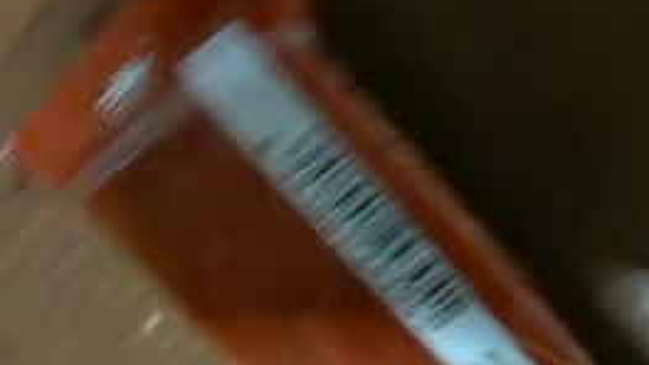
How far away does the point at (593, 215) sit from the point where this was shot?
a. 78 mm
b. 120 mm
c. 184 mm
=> b
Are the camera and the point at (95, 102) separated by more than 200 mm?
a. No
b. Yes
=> a
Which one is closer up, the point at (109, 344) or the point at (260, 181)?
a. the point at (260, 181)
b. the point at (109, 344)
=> a
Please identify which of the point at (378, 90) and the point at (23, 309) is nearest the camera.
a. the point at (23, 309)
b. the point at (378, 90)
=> b
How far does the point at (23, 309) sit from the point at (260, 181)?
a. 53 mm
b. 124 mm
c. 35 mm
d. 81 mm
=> d
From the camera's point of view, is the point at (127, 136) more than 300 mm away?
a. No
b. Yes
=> a
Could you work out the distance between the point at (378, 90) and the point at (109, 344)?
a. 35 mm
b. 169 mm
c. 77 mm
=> c
